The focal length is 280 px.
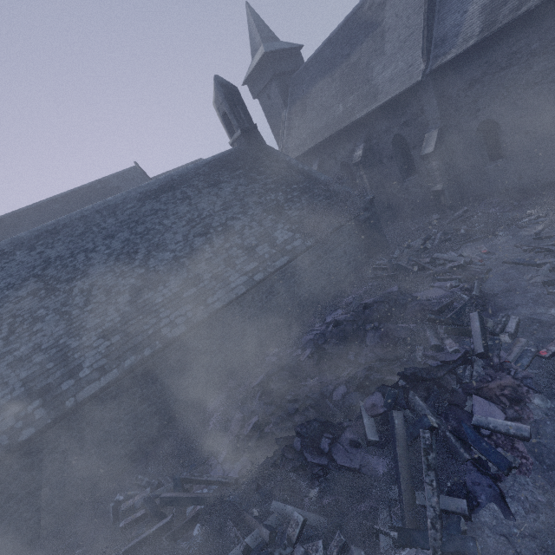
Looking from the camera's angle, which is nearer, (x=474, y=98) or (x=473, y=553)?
(x=473, y=553)

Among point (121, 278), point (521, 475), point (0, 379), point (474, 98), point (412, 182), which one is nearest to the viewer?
point (521, 475)

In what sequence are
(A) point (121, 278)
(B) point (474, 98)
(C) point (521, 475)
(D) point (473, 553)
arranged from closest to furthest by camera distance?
(D) point (473, 553), (C) point (521, 475), (A) point (121, 278), (B) point (474, 98)

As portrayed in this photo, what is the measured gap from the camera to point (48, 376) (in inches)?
347

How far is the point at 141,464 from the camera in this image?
912 centimetres

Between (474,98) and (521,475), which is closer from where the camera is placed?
(521,475)

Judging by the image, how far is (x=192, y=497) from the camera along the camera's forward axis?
6.59 m

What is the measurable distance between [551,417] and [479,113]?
44.0 ft

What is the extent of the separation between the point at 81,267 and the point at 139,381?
5.71 metres

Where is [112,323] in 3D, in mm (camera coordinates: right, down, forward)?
(-5958, 1642, 10008)

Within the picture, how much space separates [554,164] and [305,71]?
18.2m

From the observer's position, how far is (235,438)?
25.1 feet

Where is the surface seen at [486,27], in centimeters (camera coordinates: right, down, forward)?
(835, -998, 1107)

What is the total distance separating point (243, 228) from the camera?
43.3 ft

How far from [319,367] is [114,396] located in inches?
263

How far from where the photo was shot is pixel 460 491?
461 centimetres

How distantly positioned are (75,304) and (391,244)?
1569 cm

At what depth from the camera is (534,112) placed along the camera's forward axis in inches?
449

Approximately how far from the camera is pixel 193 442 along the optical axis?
8586mm

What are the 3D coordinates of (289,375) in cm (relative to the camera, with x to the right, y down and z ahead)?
(37, 308, 869)

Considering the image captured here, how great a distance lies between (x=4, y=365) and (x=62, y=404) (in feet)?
8.62

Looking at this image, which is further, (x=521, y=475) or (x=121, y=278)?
(x=121, y=278)

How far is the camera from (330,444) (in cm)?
600
